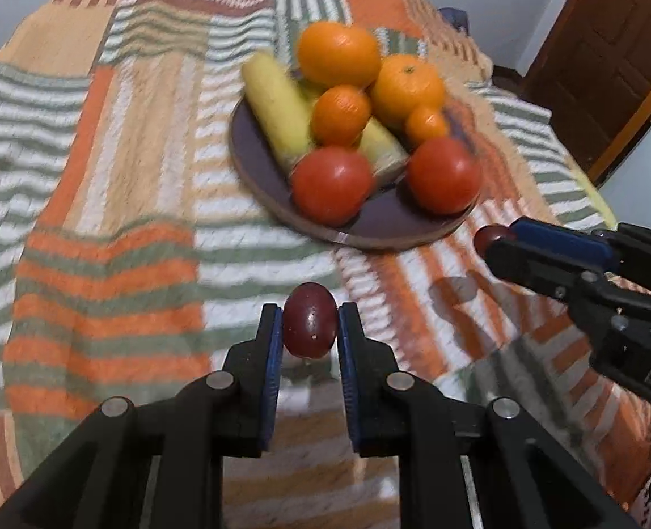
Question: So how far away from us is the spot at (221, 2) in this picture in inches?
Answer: 12.5 inches

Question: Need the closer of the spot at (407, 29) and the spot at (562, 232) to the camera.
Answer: The spot at (562, 232)

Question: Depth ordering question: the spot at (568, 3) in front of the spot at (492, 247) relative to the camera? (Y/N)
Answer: N

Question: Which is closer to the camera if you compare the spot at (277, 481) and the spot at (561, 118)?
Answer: The spot at (277, 481)

